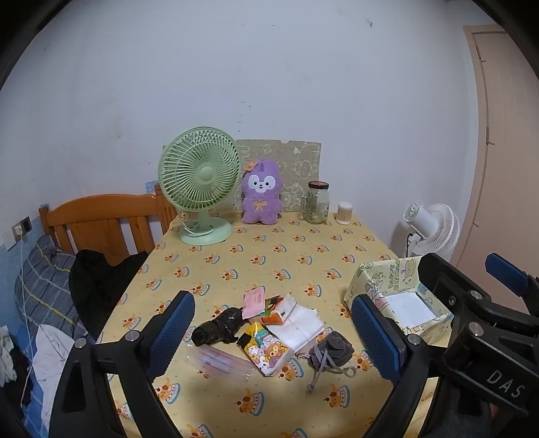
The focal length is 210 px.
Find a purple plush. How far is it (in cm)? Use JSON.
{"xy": [261, 194], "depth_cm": 67.3}
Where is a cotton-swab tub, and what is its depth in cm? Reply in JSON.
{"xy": [344, 213], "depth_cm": 71.1}
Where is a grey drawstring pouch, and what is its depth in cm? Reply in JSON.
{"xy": [332, 350], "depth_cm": 23.9}
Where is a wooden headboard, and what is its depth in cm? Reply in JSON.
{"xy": [101, 219], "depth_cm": 70.3}
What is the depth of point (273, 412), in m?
0.193
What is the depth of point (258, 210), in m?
0.684
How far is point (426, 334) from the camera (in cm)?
21.4
